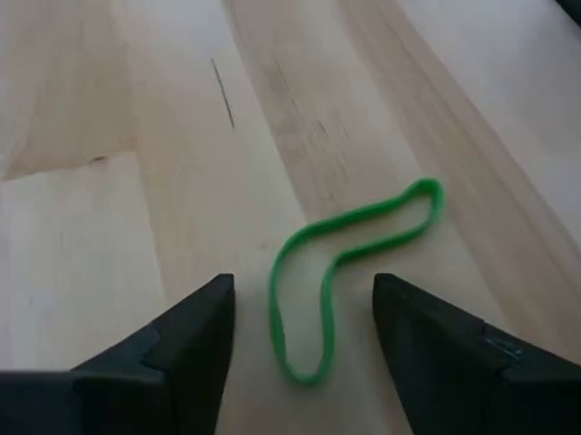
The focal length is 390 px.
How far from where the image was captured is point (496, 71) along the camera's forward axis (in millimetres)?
157

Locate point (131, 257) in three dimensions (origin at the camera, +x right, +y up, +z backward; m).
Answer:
(-0.047, -0.012, -0.113)

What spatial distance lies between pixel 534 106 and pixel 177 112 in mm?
132

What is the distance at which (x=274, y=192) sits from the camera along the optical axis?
0.13 m

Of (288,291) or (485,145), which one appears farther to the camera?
(485,145)

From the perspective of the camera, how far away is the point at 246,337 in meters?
0.11

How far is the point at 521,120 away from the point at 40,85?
0.18m

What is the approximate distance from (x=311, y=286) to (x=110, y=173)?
0.245 feet

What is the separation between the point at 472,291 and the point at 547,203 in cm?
4.3

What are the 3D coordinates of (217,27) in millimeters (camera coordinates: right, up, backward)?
(-30, 78, -159)

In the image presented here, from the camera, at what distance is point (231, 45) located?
0.15 meters

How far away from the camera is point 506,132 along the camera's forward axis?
14.4cm

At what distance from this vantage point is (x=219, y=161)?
0.13 meters

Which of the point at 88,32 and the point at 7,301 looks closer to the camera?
the point at 7,301

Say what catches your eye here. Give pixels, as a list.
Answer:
- green rubber band (327,315)

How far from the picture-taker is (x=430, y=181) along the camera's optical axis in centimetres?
13.0

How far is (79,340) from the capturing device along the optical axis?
10.2 centimetres

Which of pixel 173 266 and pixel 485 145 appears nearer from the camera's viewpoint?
pixel 173 266
